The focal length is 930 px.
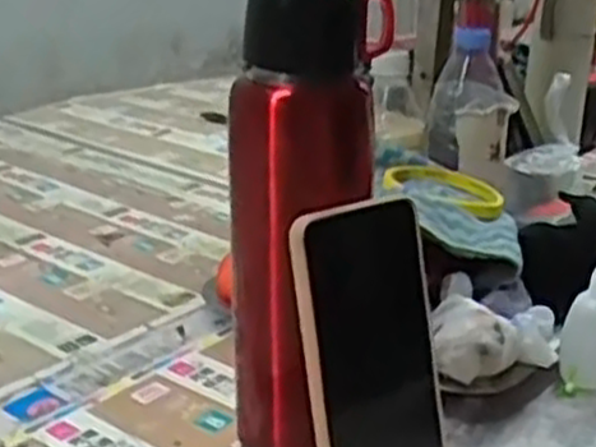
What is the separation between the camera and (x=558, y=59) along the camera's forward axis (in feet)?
3.36

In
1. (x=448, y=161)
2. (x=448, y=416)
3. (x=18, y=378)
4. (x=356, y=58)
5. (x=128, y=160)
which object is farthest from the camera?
(x=128, y=160)

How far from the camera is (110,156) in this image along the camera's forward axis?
108.1 centimetres

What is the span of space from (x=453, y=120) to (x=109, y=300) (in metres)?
0.32

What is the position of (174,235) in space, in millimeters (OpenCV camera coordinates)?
(-113, 11, 870)

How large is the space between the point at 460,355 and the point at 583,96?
60.1 cm

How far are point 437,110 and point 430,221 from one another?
0.24 metres

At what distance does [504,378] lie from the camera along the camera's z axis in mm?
575

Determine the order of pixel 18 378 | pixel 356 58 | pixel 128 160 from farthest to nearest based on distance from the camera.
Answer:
pixel 128 160 > pixel 18 378 > pixel 356 58

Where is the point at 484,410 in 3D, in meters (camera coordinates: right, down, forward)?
(0.116, 0.117, 0.579)

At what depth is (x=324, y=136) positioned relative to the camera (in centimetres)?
48.3

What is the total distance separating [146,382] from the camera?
62.4cm

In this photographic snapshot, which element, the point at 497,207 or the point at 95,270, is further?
the point at 95,270

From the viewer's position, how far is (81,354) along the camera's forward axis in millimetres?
656

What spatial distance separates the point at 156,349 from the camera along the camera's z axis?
66.1cm

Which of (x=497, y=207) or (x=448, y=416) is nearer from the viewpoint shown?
(x=448, y=416)

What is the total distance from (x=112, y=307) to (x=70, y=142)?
1.498 feet

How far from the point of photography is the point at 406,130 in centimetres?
79.0

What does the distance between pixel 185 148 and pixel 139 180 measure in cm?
10.8

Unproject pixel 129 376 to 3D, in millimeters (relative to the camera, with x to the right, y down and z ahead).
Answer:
(-111, 101, 634)

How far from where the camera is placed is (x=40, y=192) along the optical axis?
97.5 centimetres

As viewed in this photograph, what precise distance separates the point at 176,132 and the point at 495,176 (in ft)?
1.64
